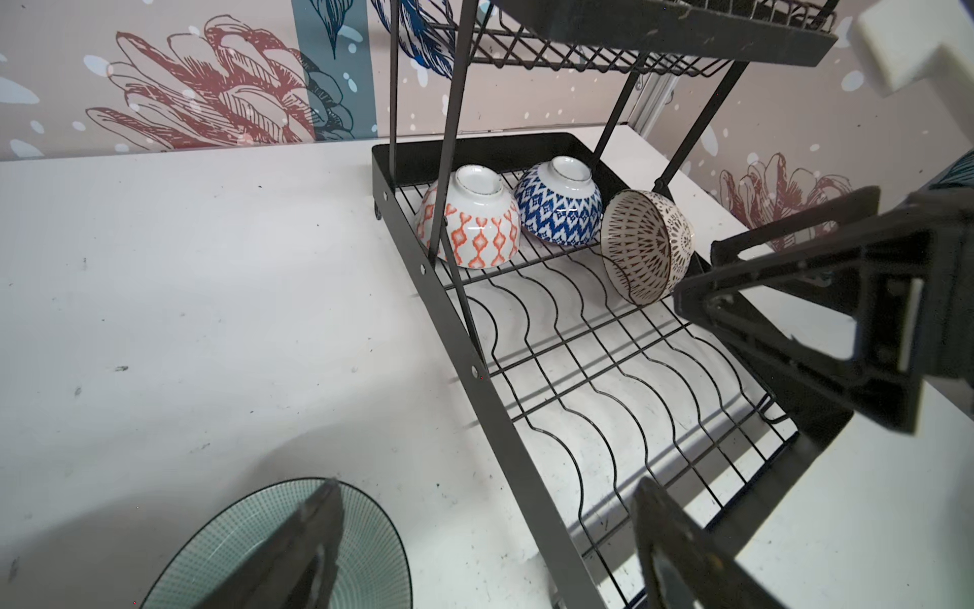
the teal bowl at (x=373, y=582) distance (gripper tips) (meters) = 0.14
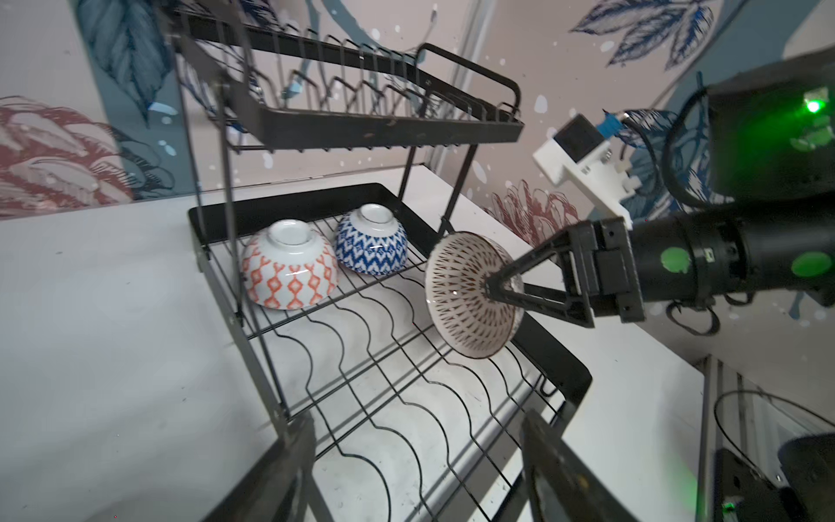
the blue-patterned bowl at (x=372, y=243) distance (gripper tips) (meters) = 0.30
